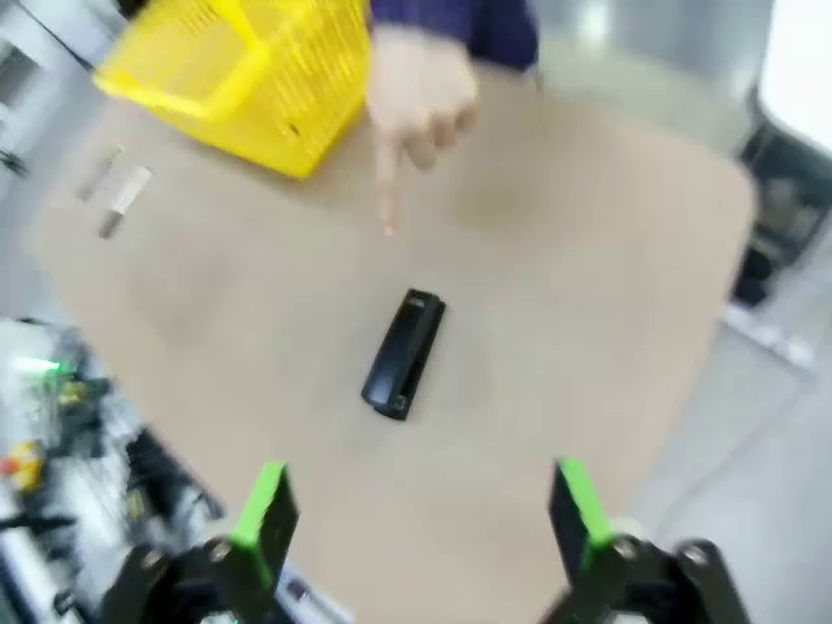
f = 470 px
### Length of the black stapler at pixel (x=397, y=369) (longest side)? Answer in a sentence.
Measured end to end, the black stapler at pixel (x=397, y=369) is approximately 113 mm.

